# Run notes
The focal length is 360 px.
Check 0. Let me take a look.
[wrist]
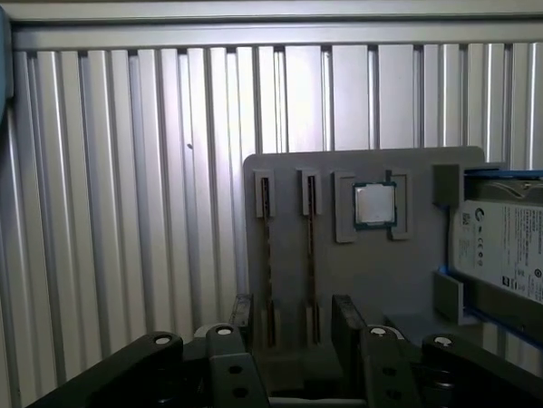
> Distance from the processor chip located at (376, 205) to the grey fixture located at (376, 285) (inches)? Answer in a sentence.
A string stretched from the grey fixture located at (376, 285) to the processor chip located at (376, 205) would measure 2.8 inches.
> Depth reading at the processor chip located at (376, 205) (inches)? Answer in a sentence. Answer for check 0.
The picture puts the processor chip located at (376, 205) at a depth of 11.5 inches.
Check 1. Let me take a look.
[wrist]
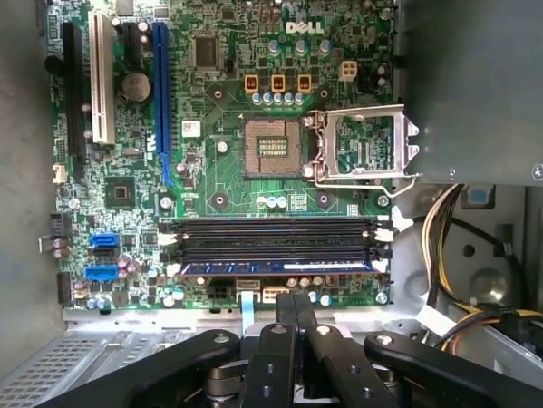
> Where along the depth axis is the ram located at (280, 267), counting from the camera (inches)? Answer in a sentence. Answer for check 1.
The depth of the ram located at (280, 267) is 9.6 inches.
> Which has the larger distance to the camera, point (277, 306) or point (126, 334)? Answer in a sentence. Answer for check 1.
When point (277, 306) and point (126, 334) are compared by camera distance, the farther is point (126, 334).
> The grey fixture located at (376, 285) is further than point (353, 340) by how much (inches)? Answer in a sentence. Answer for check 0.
Along the optical axis, the grey fixture located at (376, 285) is offset behind point (353, 340) by 7.6 inches.
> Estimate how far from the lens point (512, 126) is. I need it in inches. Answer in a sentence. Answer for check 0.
Relative to the camera, point (512, 126) sits at a depth of 12.4 inches.
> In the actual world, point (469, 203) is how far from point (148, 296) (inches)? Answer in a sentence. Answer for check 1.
A string stretched from point (469, 203) to point (148, 296) would measure 9.9 inches.
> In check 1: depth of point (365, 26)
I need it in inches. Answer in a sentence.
Relative to the camera, point (365, 26) sits at a depth of 9.9 inches.
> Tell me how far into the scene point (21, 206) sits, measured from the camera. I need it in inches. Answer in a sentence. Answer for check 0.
From the lens, point (21, 206) is about 11.5 inches away.
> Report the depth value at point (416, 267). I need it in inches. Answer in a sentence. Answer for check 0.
Looking through the camera, point (416, 267) is about 12.2 inches away.
